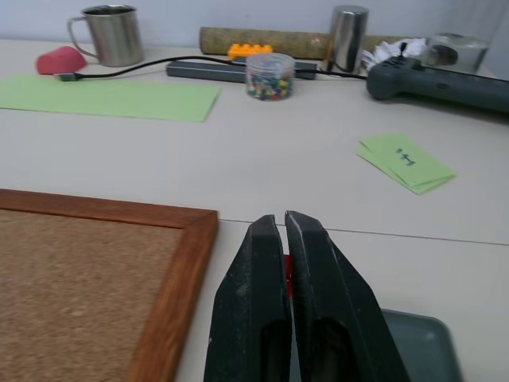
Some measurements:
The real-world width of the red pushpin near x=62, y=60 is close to 3.6 cm.
